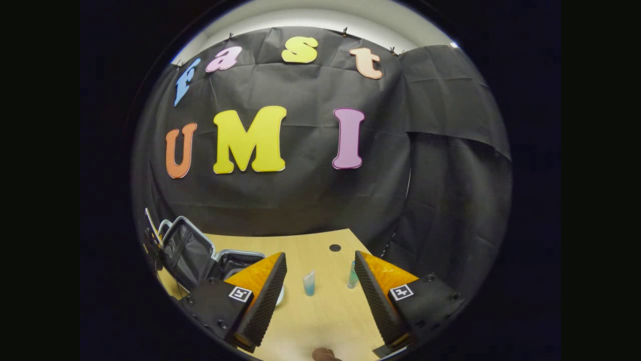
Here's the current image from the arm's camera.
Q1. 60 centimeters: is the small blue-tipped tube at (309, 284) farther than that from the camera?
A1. no

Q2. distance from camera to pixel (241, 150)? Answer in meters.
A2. 0.596 meters

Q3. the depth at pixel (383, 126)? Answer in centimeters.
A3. 74.8 centimeters

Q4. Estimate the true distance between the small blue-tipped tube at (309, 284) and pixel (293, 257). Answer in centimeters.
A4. 25.4 centimeters

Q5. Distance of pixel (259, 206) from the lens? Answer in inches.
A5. 26.4 inches

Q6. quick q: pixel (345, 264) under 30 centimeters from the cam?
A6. no

